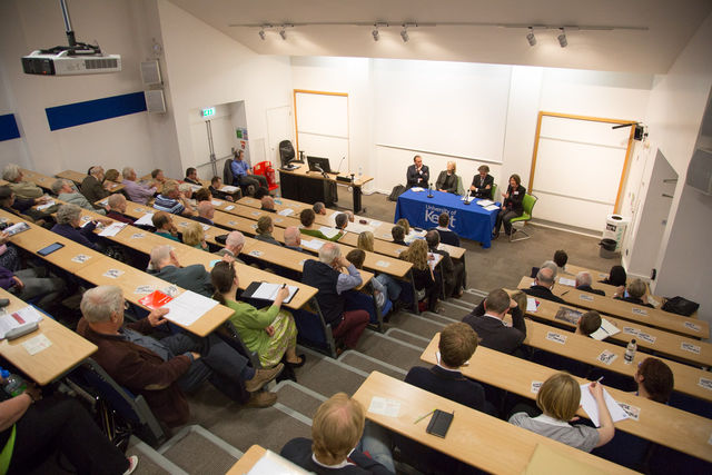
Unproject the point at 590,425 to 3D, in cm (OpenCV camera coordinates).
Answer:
(158, 127, 296)

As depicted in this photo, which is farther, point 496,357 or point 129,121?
point 129,121

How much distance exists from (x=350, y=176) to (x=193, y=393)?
636cm

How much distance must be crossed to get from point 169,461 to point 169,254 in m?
2.02

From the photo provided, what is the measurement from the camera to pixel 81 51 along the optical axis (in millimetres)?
4977

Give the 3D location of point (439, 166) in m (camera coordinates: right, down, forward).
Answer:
(1.91, -1.62, 9.99)

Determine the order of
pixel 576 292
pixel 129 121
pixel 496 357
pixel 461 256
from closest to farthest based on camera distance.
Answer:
pixel 496 357 < pixel 576 292 < pixel 461 256 < pixel 129 121

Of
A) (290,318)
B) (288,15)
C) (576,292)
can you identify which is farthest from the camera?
(288,15)

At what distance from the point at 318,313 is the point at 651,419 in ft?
8.99

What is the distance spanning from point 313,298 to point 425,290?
78.7 inches

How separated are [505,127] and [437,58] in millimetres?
2077

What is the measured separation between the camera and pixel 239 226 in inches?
256

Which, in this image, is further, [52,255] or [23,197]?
[23,197]

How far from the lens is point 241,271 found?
446cm

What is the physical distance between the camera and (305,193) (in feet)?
33.3

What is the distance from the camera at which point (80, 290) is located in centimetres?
507

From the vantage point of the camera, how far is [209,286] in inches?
168

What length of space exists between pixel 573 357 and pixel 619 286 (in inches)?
101

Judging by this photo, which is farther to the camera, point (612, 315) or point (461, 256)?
point (461, 256)

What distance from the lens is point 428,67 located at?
937 cm

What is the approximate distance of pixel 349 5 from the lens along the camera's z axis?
663cm

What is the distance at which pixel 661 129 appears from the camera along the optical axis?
6.30 meters

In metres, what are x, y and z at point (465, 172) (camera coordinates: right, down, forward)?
(2.42, -1.43, 9.69)
